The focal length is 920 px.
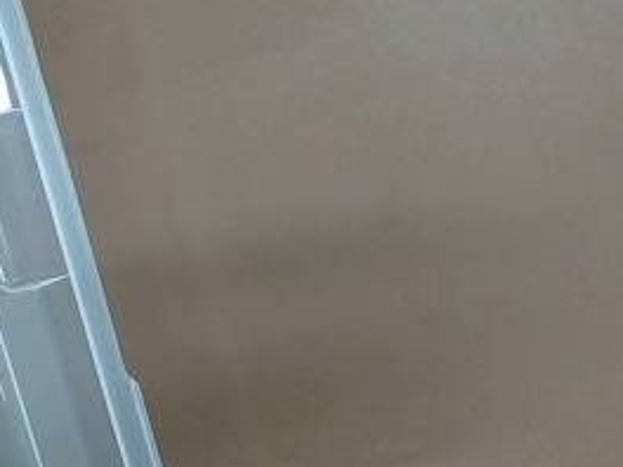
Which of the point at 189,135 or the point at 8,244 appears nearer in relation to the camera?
the point at 8,244

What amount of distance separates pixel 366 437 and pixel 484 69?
0.866 feet

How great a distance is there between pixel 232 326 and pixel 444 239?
6.18 inches

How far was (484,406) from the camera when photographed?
0.62 meters

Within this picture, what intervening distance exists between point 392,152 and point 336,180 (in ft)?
0.14

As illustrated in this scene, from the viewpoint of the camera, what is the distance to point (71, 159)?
2.057 ft

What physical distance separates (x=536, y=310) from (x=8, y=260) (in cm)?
33.9

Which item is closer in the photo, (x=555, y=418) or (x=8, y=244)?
(x=8, y=244)

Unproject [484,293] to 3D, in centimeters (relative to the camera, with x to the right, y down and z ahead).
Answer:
(11.8, 4.1, 61.3)

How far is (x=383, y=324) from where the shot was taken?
62.2cm

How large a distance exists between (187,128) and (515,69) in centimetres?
21.9

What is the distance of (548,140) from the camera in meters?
0.59

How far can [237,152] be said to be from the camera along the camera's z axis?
0.61 metres

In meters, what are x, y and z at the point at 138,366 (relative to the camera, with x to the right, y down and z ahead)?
(-0.120, 0.093, 0.643)

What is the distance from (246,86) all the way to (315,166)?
0.226ft

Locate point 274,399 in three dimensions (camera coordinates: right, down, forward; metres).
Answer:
(-0.025, 0.116, 0.637)

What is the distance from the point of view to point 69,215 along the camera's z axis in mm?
462

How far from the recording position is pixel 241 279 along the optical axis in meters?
0.63

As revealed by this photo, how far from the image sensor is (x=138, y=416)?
480 mm

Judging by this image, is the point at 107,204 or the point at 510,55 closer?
the point at 510,55

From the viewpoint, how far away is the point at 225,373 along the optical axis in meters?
0.64
